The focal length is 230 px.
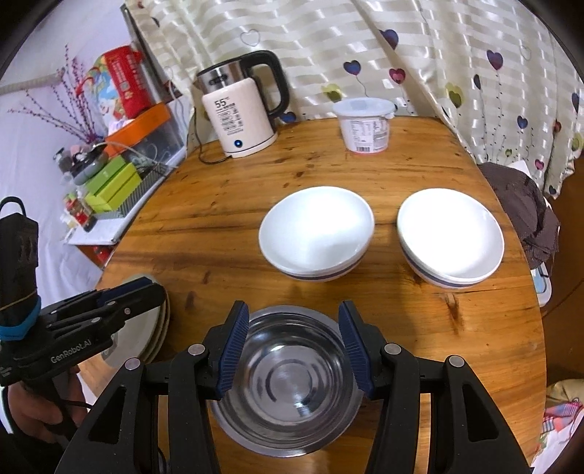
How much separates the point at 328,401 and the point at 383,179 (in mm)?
310

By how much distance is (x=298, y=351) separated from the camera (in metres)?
0.191

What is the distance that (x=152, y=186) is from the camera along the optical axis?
1.953ft

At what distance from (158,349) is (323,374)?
19.4 cm

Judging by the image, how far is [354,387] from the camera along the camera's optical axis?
0.435 feet

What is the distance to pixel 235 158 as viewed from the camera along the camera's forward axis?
0.502 meters

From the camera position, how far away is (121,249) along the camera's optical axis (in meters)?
0.410

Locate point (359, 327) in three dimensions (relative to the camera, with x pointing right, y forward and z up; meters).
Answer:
(0.031, 0.093, -0.036)

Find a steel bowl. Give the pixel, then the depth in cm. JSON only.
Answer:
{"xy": [288, 379], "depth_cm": 17.9}

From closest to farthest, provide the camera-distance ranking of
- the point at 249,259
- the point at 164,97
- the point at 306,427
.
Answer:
the point at 306,427 → the point at 249,259 → the point at 164,97

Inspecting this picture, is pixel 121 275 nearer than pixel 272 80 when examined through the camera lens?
Yes

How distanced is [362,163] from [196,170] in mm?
417

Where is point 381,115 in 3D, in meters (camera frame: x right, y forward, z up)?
(0.147, 0.299, 0.217)

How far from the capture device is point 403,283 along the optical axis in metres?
0.210

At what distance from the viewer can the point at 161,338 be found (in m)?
0.222

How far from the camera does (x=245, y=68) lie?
372 millimetres

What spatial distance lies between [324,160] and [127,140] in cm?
64.2

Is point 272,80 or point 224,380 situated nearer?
point 224,380
